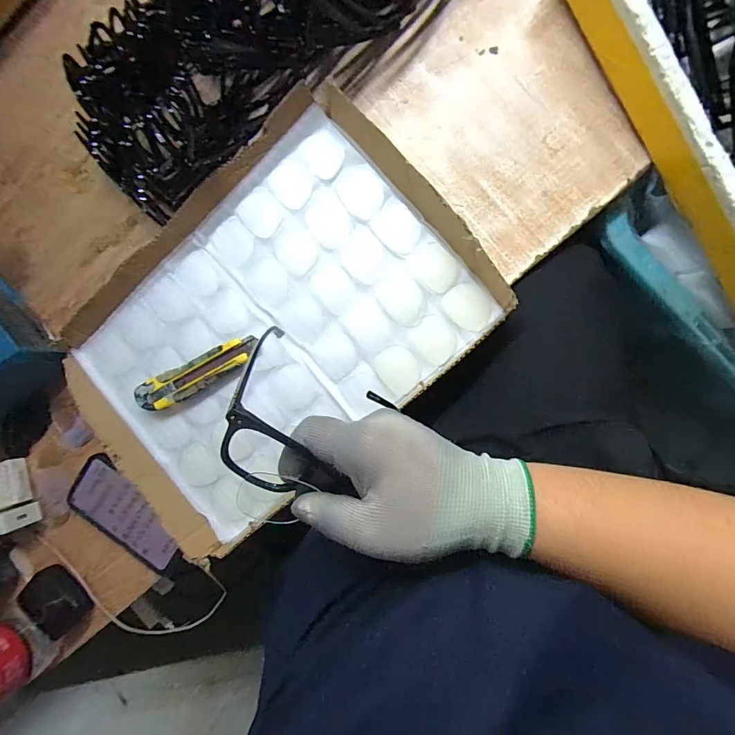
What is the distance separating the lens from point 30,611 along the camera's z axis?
505 mm

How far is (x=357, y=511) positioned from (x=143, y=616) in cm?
52.2

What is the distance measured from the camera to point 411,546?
0.720 ft

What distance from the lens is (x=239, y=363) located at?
0.462 meters

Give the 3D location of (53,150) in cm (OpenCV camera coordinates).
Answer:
(-40.4, -27.9, 52.1)

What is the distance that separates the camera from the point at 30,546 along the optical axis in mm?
514

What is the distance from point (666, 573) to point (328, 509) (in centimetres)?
18.0

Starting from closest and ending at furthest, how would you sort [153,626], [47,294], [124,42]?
[124,42], [47,294], [153,626]

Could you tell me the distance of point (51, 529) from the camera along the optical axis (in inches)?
20.42

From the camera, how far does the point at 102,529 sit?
507 mm

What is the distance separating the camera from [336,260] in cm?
45.5

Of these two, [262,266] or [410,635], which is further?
[262,266]

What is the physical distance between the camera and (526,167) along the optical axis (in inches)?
17.12

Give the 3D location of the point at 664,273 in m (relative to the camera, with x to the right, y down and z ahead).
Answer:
(0.328, -0.104, 0.448)

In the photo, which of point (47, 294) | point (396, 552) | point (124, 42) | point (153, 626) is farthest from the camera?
point (153, 626)

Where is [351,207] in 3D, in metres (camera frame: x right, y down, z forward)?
(-0.017, -0.177, 0.449)

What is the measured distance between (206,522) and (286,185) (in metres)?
0.397

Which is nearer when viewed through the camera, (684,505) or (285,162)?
(684,505)

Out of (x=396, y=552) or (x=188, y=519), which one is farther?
(x=188, y=519)

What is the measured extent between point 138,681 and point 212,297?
0.671m

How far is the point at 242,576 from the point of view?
3.056 feet

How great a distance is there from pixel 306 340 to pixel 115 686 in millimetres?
657

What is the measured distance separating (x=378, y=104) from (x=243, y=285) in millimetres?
255
